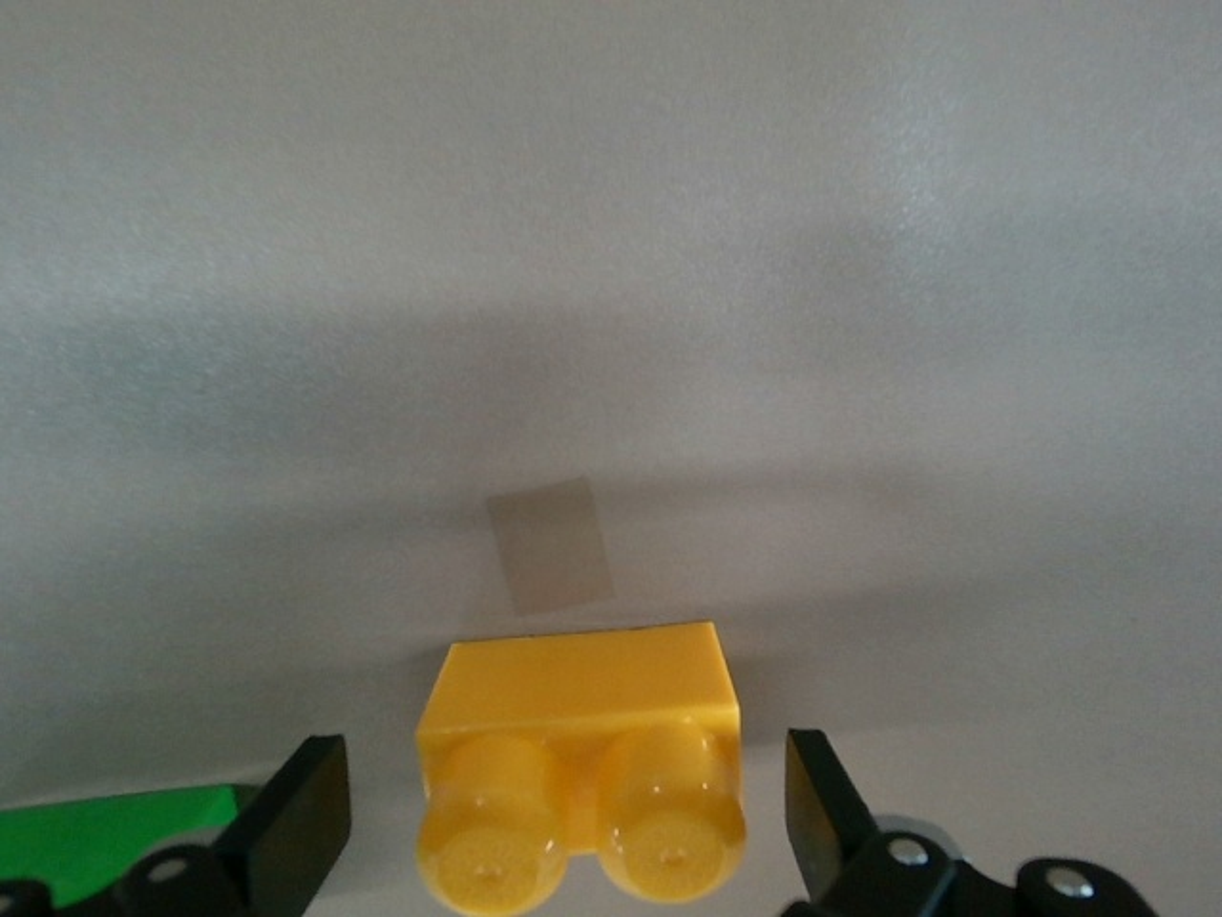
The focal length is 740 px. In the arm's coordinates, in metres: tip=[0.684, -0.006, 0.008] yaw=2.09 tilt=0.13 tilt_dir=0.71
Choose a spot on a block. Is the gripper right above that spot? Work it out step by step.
Block: pixel (577, 767)
Where the gripper would land: (570, 746)
Gap right in the image ≈ 0.002 m
Gap up in the image ≈ 0.005 m (measured in the arm's xy plane; from this camera angle, the point appears below the landing spot)
Image right, in the arm's axes = (cos(yaw), sin(yaw)) = (cos(2.09), sin(2.09)) = (-0.496, 0.868)
Image up, in the arm's axes = (-sin(yaw), cos(yaw)) = (-0.868, -0.496)
Move = gap right × image right + gap up × image up = 0.002 × (-0.496, 0.868) + 0.005 × (-0.868, -0.496) = (-0.005, -0.001) m
New position = tip + move = (0.684, -0.006) + (-0.005, -0.001) = (0.679, -0.007) m
Length of the move = √((-0.005)² + (-0.001)²) = 0.005 m
Lined up (within 0.02 m)? 0.005 < 0.02, so yes
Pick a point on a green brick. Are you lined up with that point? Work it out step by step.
Green brick: pixel (115, 841)
Where the gripper would land: (570, 746)
Gap right in the image ≈ -0.109 m
Gap up in the image ≈ -0.025 m
Image right, in the arm's axes = (cos(yaw), sin(yaw)) = (cos(2.09), sin(2.09)) = (-0.496, 0.868)
Image up, in the arm's axes = (-sin(yaw), cos(yaw)) = (-0.868, -0.496)
Move = gap right × image right + gap up × image up = -0.109 × (-0.496, 0.868) + (-0.025) × (-0.868, -0.496) = (0.076, -0.082) m
New position = tip + move = (0.684, -0.006) + (0.076, -0.082) = (0.760, -0.088) m
Length of the move = √(0.076² + (-0.082)²) = 0.112 m
Lined up (within 0.02 m)? 0.112 ≥ 0.02, so no
